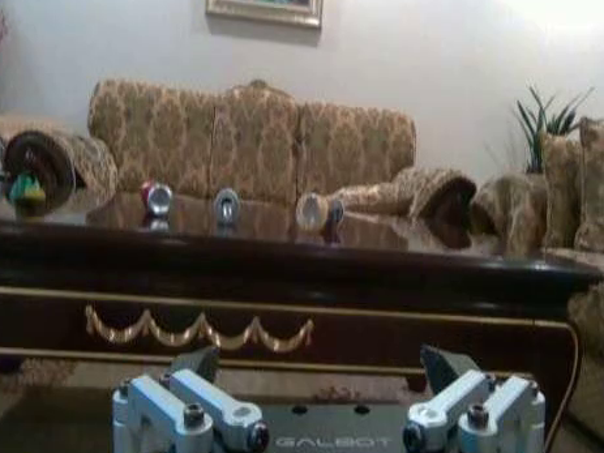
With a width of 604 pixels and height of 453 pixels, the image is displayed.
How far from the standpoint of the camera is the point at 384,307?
0.92 meters

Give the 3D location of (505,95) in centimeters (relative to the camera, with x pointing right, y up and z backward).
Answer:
(151.2, 73.0, -313.7)

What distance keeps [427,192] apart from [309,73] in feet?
4.00

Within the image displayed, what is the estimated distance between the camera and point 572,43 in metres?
3.16

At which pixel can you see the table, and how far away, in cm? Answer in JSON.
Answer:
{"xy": [269, 257], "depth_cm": 85.8}

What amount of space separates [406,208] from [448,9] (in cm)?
145.1

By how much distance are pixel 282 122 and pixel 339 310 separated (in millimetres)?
1909

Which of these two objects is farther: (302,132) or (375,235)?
(302,132)

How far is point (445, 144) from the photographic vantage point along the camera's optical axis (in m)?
3.12

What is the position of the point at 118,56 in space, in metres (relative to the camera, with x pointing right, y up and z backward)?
(-1.240, 0.859, -2.821)

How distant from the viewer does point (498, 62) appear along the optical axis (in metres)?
3.11

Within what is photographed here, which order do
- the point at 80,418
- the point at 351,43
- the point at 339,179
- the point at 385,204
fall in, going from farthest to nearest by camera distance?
the point at 351,43, the point at 339,179, the point at 385,204, the point at 80,418

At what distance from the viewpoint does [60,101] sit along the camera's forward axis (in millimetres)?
2796

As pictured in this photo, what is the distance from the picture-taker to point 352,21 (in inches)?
117.33

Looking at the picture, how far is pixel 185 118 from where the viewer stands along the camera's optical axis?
262.2 cm

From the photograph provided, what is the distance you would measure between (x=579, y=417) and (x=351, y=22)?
2268 millimetres

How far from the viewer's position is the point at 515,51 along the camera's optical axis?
3.12 metres

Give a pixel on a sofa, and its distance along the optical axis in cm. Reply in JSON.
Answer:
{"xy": [256, 148], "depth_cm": 265.2}

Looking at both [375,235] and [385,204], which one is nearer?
[375,235]
